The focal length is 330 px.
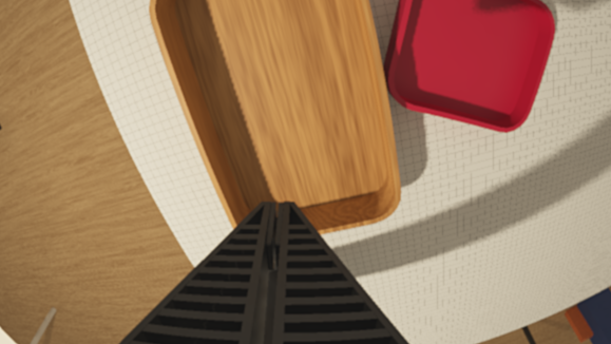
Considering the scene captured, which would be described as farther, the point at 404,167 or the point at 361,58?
the point at 404,167

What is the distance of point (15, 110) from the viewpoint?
1.282 m

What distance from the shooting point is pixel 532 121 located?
335mm

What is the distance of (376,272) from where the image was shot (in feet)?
1.469

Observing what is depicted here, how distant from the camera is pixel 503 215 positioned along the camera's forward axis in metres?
0.402

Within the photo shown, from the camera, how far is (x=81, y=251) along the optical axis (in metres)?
1.739

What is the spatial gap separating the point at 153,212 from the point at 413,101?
1.561 metres

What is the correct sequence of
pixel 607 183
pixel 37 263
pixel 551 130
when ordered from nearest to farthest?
pixel 551 130 < pixel 607 183 < pixel 37 263

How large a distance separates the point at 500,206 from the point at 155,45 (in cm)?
46.5

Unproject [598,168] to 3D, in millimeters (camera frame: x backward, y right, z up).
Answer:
(-365, 447, 4)

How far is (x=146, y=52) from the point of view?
0.996ft

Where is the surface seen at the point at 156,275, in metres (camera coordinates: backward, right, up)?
(-1.800, -0.900, -0.630)

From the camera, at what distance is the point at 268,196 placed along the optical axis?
383 mm

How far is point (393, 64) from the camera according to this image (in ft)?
0.938

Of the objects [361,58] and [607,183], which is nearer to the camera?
[361,58]

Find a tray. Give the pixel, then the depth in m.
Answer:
[283, 94], 0.325 m

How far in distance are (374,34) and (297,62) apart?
8.7 centimetres

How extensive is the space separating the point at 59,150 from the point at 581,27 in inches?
77.69
